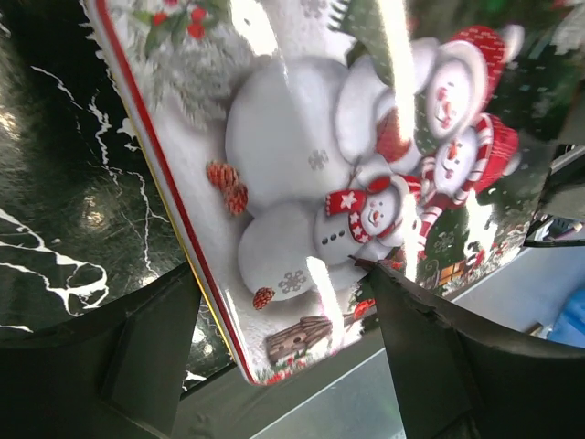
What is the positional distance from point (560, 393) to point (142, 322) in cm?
8.4

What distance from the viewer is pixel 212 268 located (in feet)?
0.379

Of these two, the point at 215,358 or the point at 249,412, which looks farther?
the point at 249,412

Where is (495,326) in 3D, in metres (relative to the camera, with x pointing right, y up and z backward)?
(0.046, -0.024, -0.081)

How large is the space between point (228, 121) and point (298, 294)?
2.83 inches

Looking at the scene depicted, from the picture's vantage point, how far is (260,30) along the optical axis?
0.087m

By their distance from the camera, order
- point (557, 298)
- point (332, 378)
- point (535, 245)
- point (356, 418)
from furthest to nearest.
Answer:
1. point (557, 298)
2. point (356, 418)
3. point (535, 245)
4. point (332, 378)

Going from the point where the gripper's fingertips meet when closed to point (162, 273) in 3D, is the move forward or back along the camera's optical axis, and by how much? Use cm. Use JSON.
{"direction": "forward", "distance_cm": 5.1}

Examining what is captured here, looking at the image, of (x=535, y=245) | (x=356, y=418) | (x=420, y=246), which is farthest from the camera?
(x=356, y=418)

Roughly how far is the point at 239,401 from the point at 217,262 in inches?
9.57

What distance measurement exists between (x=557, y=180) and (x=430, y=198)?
1.052 ft

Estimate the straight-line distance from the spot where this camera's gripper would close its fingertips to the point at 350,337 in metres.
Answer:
0.049

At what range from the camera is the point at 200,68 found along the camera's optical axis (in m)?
0.086

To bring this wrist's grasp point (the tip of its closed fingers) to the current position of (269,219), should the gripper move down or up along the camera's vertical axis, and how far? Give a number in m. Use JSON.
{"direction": "up", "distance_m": 0.021}

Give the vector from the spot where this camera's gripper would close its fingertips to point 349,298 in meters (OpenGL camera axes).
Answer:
(0.026, -0.013, -0.003)

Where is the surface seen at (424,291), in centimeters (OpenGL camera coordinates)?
(4.0, -2.1, -10.9)

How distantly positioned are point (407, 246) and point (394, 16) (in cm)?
8.8

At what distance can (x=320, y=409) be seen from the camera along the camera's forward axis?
399 millimetres

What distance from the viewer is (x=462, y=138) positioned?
0.432 ft

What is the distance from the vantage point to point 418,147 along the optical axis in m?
0.125

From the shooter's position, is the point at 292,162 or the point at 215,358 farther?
the point at 215,358

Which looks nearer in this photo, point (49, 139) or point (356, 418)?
point (49, 139)

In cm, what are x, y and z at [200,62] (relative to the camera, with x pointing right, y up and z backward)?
(-2.2, 3.8, -8.5)

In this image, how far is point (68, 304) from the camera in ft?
0.600

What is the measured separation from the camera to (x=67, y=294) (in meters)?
0.180

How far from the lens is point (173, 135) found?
0.091 meters
